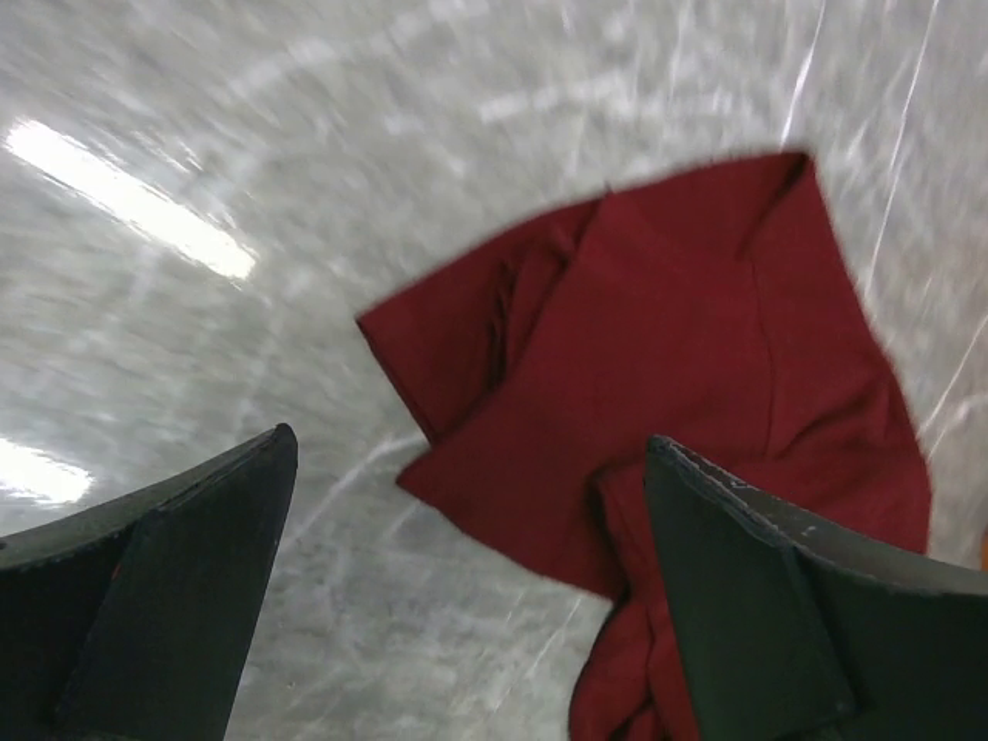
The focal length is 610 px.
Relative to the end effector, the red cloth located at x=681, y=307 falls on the right.
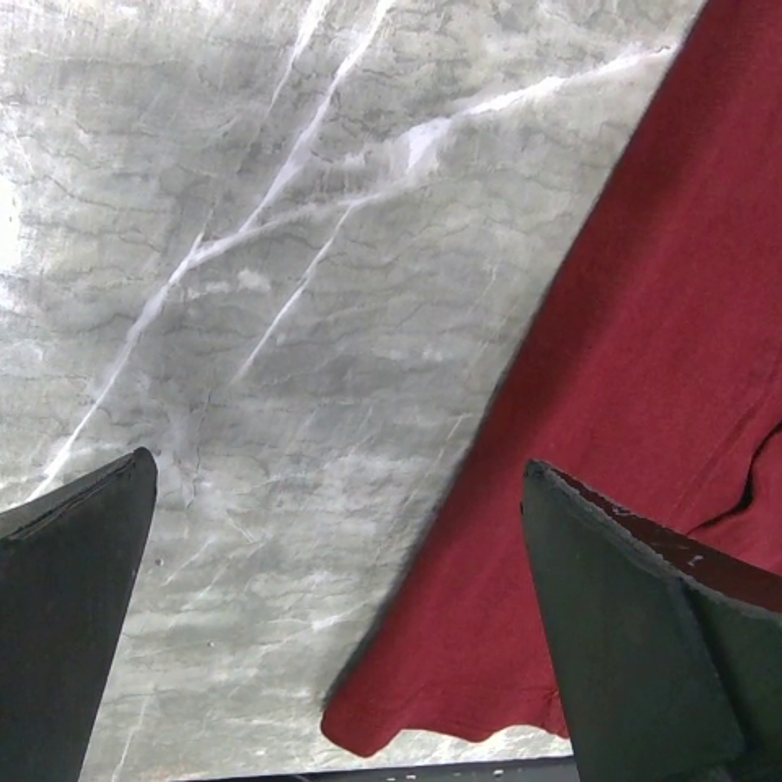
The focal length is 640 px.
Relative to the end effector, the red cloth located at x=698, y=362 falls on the right.
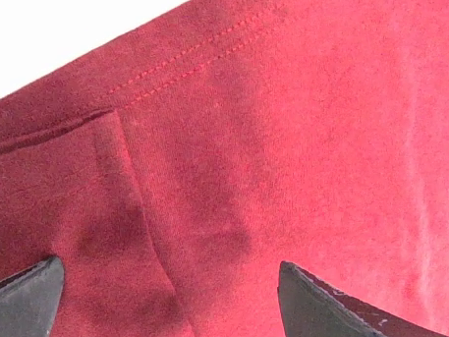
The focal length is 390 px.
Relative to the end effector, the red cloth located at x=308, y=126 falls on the right.
